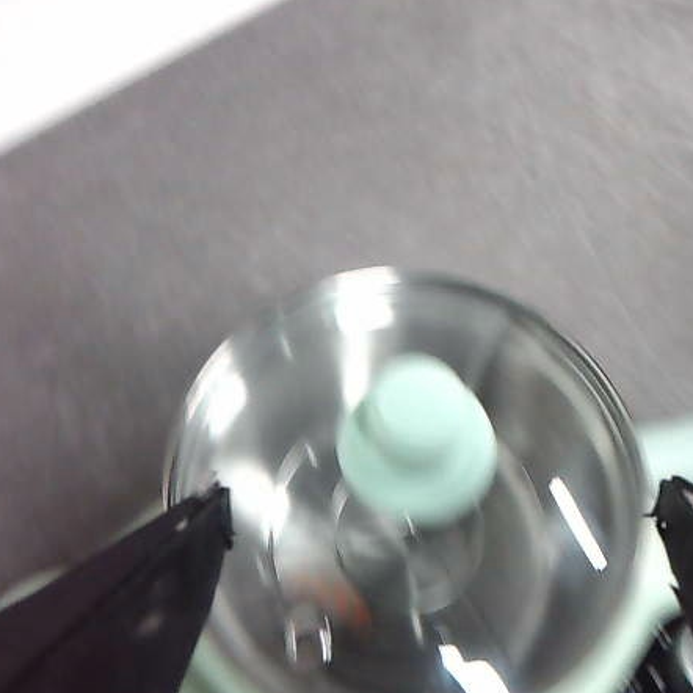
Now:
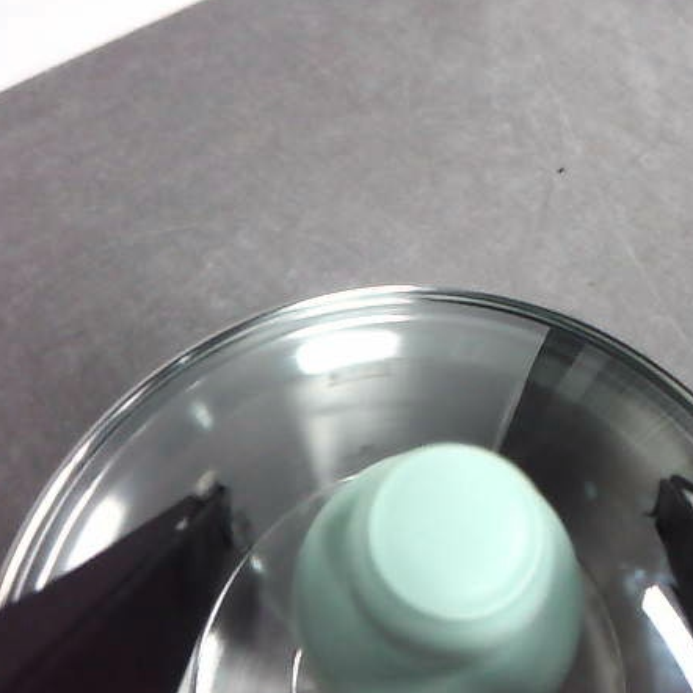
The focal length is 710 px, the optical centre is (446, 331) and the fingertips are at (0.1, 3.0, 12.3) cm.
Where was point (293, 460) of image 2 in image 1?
[332, 387]
